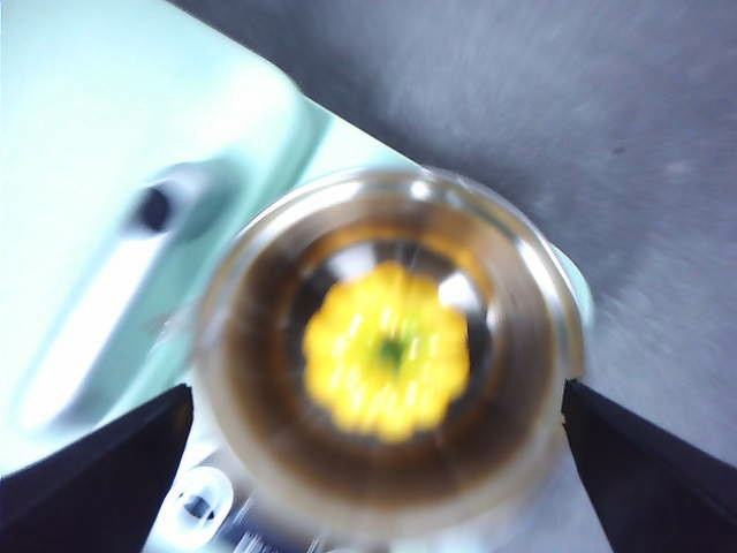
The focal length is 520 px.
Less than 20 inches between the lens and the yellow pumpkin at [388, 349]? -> yes
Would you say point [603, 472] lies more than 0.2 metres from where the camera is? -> no
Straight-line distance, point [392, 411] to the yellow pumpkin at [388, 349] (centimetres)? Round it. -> Approximately 3 centimetres.
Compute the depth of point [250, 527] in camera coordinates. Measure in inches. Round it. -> That's 11 inches.
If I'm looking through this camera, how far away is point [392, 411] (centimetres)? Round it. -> The camera is 23 centimetres from point [392, 411].
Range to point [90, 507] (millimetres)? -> Roughly 86 millimetres from the viewpoint.
